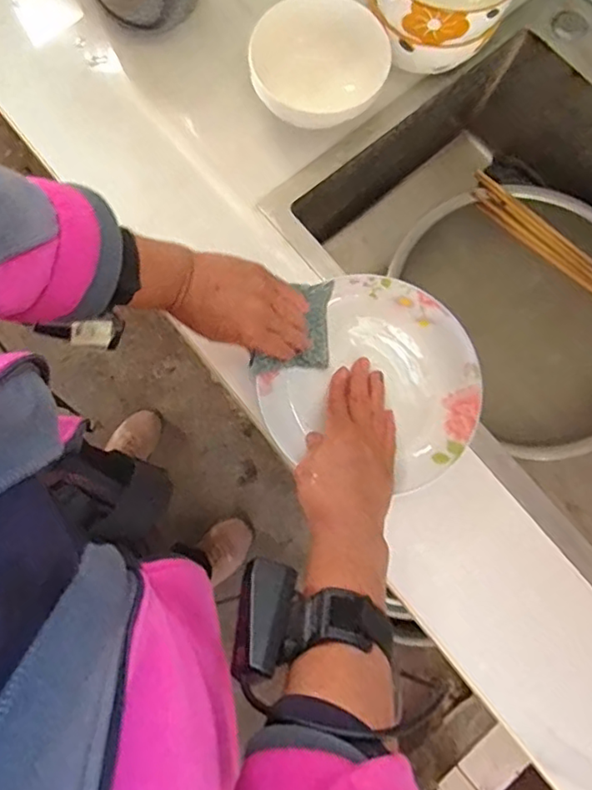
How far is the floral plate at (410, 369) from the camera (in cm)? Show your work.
Endpoints: (255, 383), (483, 383)
Physical span ≈ 21.1 cm
Span in the image = 483 - 255 = 228 px
Focal length ≈ 590 px
Distance from the camera = focal length * physical span / span in the image = 590 * 21.1 / 228 = 54.6 cm
